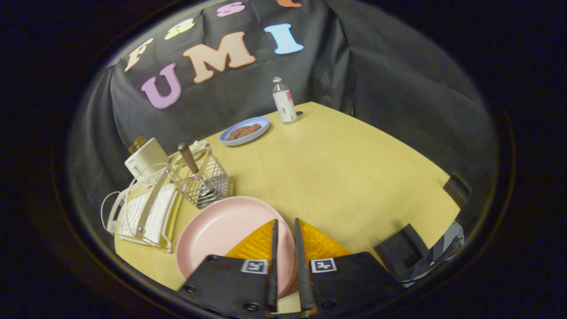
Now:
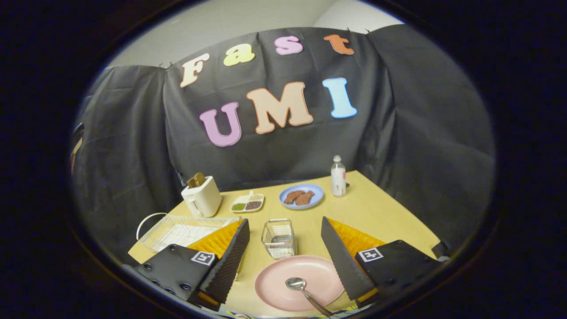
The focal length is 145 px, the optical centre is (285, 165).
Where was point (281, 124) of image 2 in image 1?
[221, 69]
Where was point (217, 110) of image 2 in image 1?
[156, 76]
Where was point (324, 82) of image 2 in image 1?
[266, 28]
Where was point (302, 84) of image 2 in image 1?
[241, 33]
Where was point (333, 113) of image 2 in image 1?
[277, 51]
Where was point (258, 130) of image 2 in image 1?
[197, 80]
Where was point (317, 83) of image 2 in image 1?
[259, 30]
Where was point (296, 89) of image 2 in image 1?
[235, 37]
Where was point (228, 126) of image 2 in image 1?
[167, 86]
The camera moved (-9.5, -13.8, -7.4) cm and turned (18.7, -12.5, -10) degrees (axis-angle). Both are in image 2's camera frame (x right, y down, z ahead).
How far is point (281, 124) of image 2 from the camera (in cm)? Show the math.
In image 1: (221, 69)
Lens distortion: too large to triangulate
Depth ≈ 88.0 cm
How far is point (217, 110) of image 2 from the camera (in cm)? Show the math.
In image 1: (156, 76)
Lens distortion: too large to triangulate
Depth ≈ 86.9 cm
